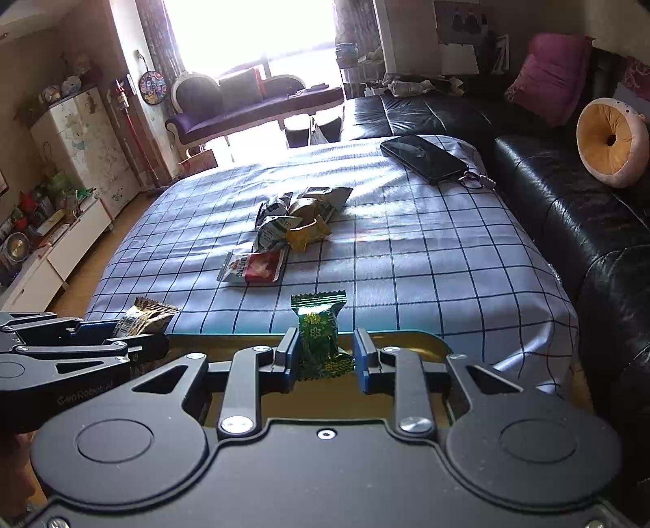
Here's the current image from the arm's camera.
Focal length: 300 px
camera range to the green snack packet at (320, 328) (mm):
136
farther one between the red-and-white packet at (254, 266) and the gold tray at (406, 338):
red-and-white packet
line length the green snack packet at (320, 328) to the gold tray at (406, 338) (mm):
124
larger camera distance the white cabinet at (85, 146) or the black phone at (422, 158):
white cabinet
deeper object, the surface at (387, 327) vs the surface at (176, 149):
surface at (176, 149)
